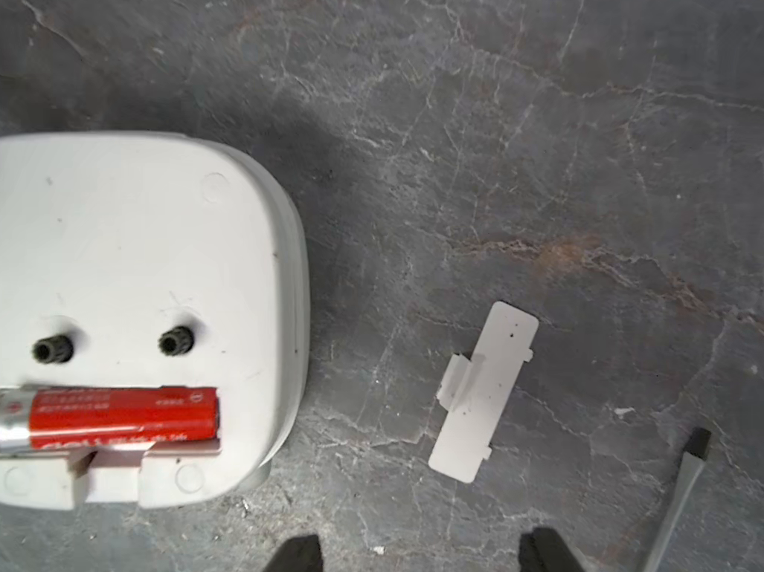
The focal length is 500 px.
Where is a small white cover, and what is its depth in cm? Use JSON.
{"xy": [481, 391], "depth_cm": 17.0}
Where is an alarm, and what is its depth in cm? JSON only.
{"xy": [88, 247], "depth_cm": 12.6}
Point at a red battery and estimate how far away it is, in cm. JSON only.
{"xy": [111, 425], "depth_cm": 12.6}
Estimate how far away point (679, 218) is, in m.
0.173
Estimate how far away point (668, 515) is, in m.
0.177
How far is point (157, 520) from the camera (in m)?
0.168
